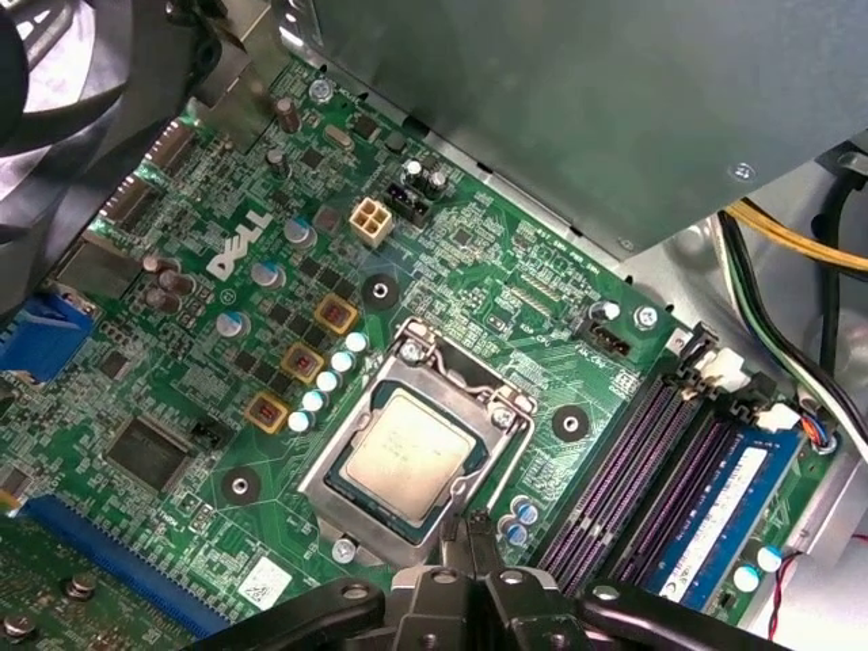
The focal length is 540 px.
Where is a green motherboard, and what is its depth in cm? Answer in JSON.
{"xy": [502, 285], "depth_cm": 18.1}
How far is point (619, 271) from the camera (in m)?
0.19
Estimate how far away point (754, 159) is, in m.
0.11
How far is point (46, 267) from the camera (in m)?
0.12
